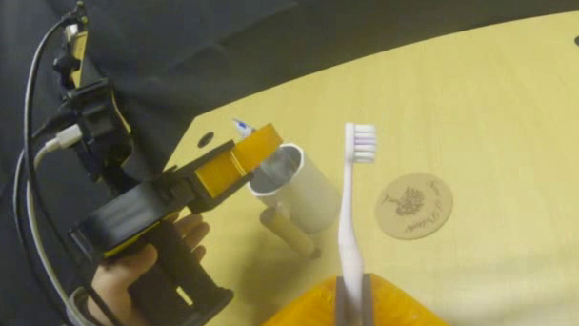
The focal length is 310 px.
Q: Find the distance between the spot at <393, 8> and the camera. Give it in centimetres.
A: 51.6 centimetres.
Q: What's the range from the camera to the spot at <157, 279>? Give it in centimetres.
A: 20.6 centimetres.
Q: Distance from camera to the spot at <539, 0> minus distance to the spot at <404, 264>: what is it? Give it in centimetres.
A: 8.0 centimetres.
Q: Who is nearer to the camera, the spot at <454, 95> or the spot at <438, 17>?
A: The spot at <454, 95>.
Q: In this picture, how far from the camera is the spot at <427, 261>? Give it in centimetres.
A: 26.7 centimetres.
